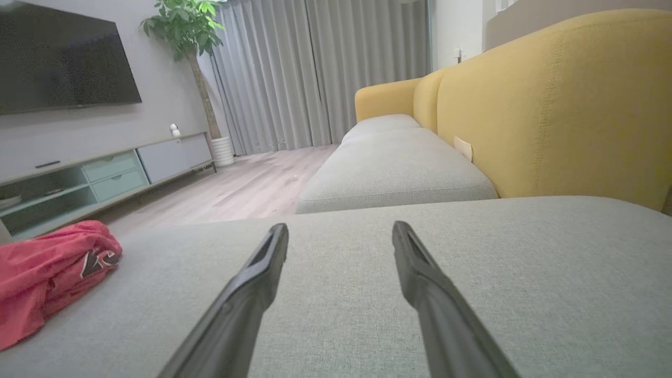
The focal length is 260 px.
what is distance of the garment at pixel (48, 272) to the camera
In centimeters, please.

32.0

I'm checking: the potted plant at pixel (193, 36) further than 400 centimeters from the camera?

No.

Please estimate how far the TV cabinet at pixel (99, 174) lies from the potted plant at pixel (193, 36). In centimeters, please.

202.0

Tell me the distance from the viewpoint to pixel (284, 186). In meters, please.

2.166

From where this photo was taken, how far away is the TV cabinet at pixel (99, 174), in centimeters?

186.6

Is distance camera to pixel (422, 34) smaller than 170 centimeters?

No.

